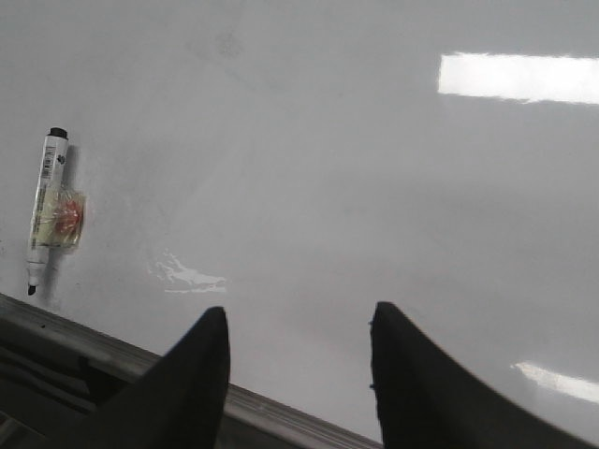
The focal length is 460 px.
the surface at (115, 152) distance from lens (centimetres)	37.2
the surface at (12, 305) vs the surface at (444, 318) depth delta (centimetres)	10.6
the surface at (239, 410) distance from viewpoint (centimetres)	29.5
farthest of the surface at (466, 22) and the surface at (118, 29)	surface at (118, 29)
estimated depth of the surface at (81, 328) (centimetres)	35.3
